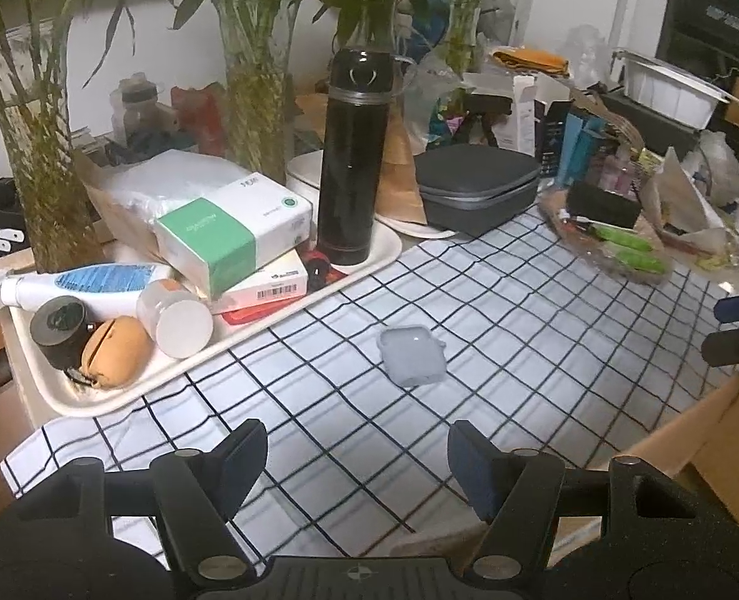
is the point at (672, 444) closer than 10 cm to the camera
Nope
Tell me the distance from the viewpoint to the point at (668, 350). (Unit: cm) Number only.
47.6
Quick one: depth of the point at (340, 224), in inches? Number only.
20.1
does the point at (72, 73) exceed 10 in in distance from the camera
Yep
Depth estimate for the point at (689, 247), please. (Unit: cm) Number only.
68.8
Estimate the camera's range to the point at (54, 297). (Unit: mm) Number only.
376
